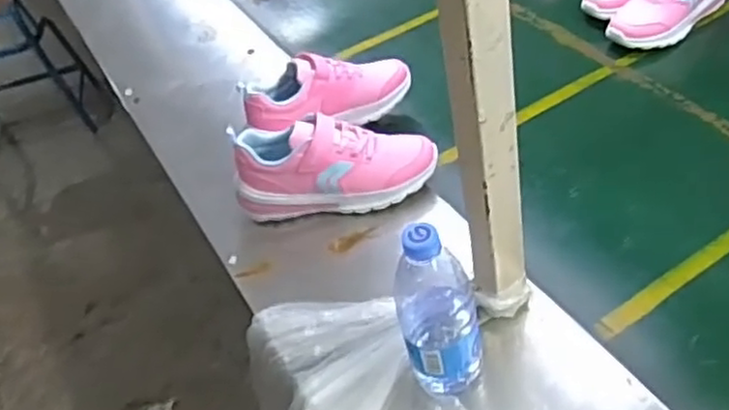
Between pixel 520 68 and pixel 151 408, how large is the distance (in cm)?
115.4

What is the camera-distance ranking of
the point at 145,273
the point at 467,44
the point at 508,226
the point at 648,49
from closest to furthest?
the point at 467,44 < the point at 508,226 < the point at 648,49 < the point at 145,273

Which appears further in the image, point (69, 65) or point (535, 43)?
point (69, 65)

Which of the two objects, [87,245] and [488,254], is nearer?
[488,254]

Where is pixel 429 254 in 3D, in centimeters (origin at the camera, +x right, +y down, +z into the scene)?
(5.6, 4.2, 58.3)

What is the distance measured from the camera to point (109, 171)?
2.540 metres

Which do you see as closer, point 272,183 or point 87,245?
point 272,183

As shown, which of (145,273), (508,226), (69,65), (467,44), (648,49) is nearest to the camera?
(467,44)

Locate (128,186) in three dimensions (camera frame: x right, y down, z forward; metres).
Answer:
(-0.767, -0.063, 2.418)

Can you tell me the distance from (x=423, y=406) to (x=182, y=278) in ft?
4.633

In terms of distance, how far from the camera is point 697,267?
2.600 ft

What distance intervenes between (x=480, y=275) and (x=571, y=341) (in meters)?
0.119

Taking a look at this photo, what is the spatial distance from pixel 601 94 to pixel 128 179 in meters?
1.826

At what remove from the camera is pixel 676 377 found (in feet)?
2.336

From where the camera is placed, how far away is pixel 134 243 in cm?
214.7

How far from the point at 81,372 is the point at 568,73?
1.391m

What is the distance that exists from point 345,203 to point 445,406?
323mm

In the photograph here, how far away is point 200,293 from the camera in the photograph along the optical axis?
6.361ft

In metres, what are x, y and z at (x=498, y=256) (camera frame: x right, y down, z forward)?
(0.135, 0.052, 0.687)

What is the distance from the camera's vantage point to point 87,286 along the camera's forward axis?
81.08 inches

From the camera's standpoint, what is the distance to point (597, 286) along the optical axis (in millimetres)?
811

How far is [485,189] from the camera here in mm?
623

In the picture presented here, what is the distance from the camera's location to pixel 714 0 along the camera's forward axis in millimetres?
1162
